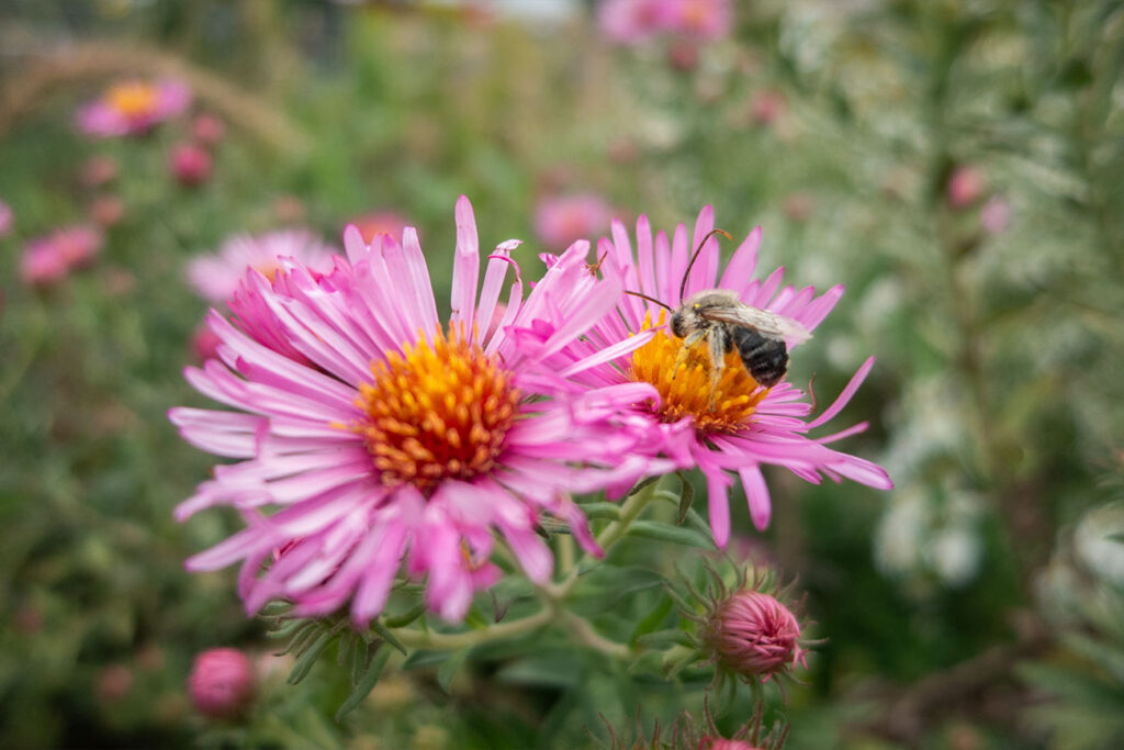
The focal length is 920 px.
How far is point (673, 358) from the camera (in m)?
0.084
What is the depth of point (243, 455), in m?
0.071
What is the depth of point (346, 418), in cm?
8.0
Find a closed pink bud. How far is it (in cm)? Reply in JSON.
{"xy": [754, 636], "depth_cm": 7.5}
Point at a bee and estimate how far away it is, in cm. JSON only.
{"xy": [732, 331], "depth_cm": 8.1}
